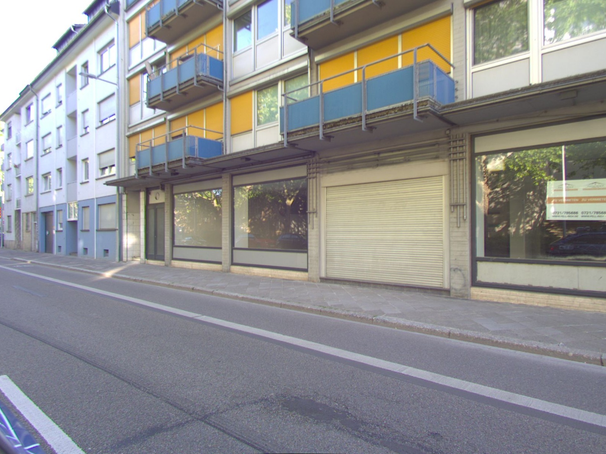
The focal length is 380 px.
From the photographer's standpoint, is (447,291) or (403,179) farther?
(403,179)

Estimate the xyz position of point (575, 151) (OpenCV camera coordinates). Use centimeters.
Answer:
(540, -145, 751)

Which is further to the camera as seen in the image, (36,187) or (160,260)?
(36,187)

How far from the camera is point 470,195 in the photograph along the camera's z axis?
777 cm

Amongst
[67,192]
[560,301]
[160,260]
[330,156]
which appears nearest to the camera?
[560,301]

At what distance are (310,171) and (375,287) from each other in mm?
3623

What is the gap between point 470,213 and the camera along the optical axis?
7.80 metres

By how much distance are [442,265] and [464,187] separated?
5.57ft

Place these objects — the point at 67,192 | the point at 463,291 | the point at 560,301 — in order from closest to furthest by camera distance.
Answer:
the point at 560,301
the point at 463,291
the point at 67,192

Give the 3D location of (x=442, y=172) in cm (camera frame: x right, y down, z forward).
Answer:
(304, -116, 824)

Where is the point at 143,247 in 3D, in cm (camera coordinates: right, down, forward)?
(-725, 93, 1717)

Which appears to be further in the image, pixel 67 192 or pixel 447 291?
pixel 67 192

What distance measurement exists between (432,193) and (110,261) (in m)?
17.3

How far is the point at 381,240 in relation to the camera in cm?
924

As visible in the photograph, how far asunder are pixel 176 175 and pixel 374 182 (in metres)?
8.38

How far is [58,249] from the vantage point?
25655 millimetres

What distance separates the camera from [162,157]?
13327 millimetres

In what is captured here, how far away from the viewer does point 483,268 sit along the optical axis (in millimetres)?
7711

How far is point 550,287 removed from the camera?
6.95m

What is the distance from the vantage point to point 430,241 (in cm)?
845

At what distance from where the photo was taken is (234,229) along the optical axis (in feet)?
42.9

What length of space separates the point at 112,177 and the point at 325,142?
47.4 feet

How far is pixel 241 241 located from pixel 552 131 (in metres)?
9.59
